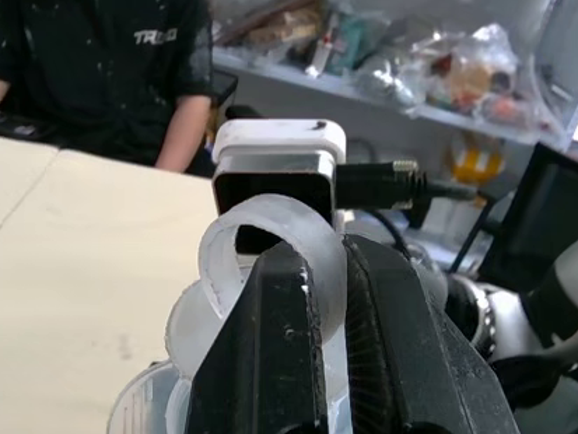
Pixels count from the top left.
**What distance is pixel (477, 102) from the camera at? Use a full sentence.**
Pixel (477, 102) sits 155.8 centimeters from the camera.

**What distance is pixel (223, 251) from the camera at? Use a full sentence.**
Pixel (223, 251) lies at roughly 11.5 centimeters from the camera.

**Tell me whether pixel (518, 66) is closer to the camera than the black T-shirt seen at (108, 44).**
nope

